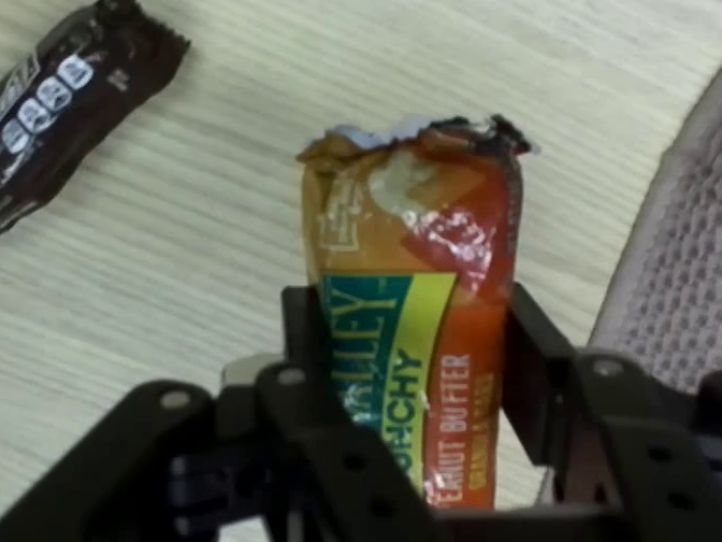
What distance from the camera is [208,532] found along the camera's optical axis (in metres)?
0.120

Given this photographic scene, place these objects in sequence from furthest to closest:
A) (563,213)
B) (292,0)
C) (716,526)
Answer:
(563,213) → (292,0) → (716,526)

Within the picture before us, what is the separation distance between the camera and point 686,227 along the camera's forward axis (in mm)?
237

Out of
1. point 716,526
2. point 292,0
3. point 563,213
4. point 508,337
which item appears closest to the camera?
point 716,526

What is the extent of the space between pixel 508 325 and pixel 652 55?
0.114m

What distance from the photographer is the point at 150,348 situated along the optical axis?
0.257m

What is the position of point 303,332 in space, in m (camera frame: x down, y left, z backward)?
(0.011, 0.011, -0.144)

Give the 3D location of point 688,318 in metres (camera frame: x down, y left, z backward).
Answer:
(0.014, -0.095, -0.244)

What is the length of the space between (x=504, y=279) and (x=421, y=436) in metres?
0.035

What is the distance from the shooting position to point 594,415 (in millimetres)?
113

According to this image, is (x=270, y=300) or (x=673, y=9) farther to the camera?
(x=270, y=300)

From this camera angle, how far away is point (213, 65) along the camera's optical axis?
0.751ft

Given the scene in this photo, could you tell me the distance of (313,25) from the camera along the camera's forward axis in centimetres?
22.6

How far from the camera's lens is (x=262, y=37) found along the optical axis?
0.744 feet

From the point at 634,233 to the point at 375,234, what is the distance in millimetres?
127

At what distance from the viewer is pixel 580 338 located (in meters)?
0.257

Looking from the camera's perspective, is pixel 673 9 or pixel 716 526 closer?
pixel 716 526

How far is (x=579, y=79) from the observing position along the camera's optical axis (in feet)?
0.761

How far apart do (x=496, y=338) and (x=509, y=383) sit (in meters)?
0.011

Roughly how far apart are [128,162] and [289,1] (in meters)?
0.069

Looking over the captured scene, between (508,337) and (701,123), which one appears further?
(701,123)

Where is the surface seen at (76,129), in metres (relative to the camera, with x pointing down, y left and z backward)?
(-0.039, 0.079, -0.208)

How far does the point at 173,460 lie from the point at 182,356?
0.152 m
